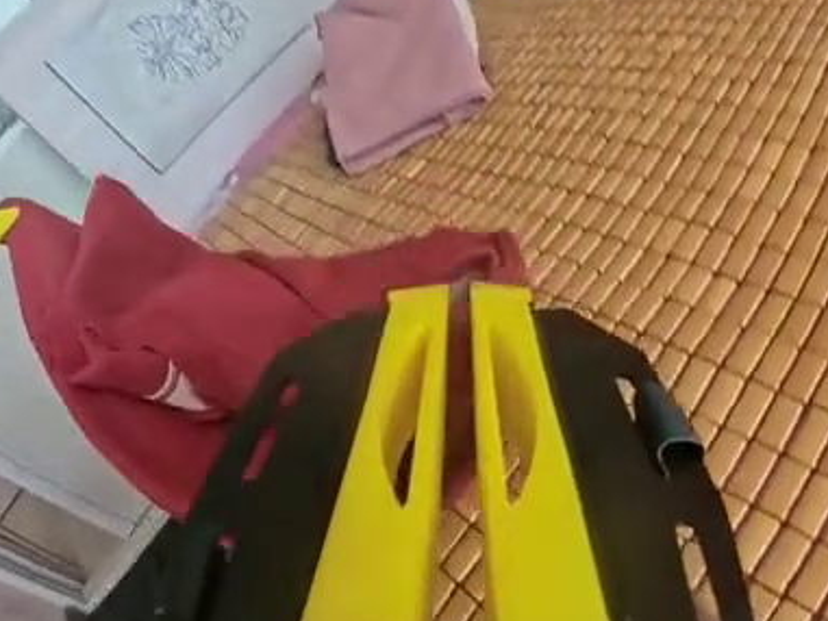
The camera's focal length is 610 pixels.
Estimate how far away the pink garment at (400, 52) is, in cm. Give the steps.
Actual size: about 24.1 cm
Endpoints: (324, 93), (468, 16)
Apparent size = sqrt((468 - 324)^2 + (93 - 16)^2) = 163 px
Depth = focal length * actual size / apparent size = 610 * 24.1 / 163 = 90.2 cm
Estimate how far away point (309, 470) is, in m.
0.078
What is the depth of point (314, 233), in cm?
84.8
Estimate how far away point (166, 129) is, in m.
1.115
